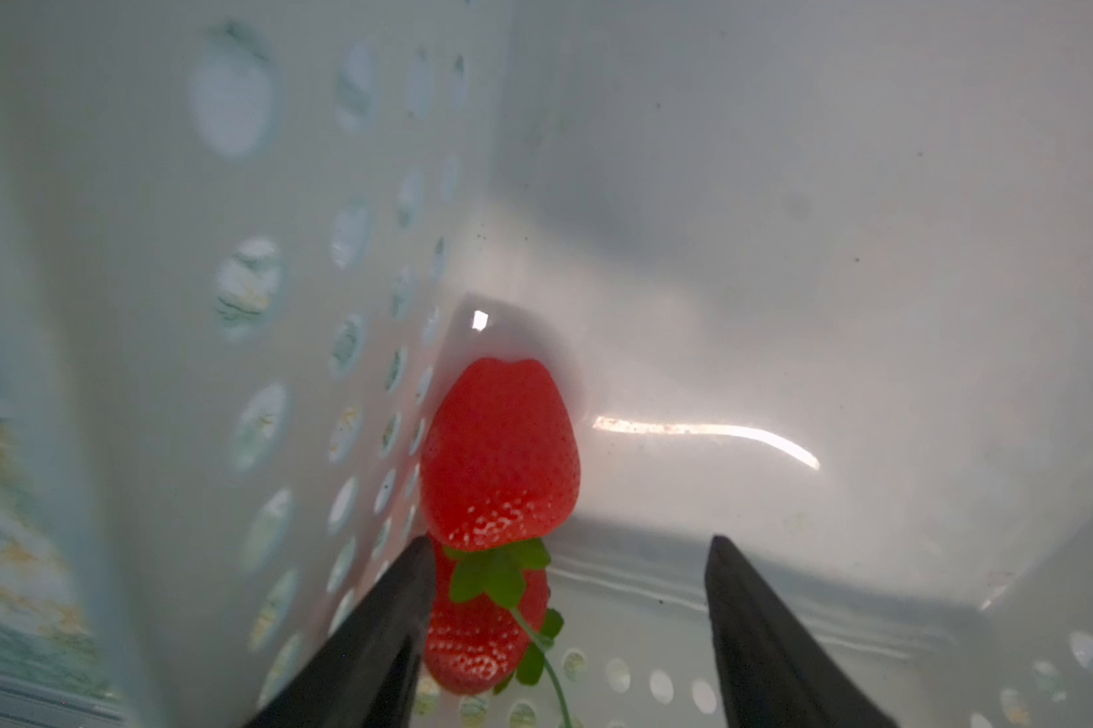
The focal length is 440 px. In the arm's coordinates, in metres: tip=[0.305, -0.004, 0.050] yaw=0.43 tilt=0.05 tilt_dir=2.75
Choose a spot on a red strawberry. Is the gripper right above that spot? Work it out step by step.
Red strawberry: at (502, 456)
Where the gripper would land: (562, 497)
Error right in the picture ~ -0.016 m
Error up in the picture ~ 0.009 m
Picture right, in the arm's axes = (cos(yaw), sin(yaw)) = (cos(0.43), sin(0.43)) = (0.909, 0.417)
Picture up, in the arm's axes = (-sin(yaw), cos(yaw)) = (-0.417, 0.909)
Move = error right * picture right + error up * picture up = -0.016 * (0.909, 0.417) + 0.009 * (-0.417, 0.909) = (-0.018, 0.002) m
Goal = tip + move = (0.305, -0.004) + (-0.018, 0.002) = (0.287, -0.002) m
Distance to move = sqrt((-0.018)**2 + 0.002**2) = 0.018 m
Lined up (within 0.02 m)? 0.018 < 0.02, so yes
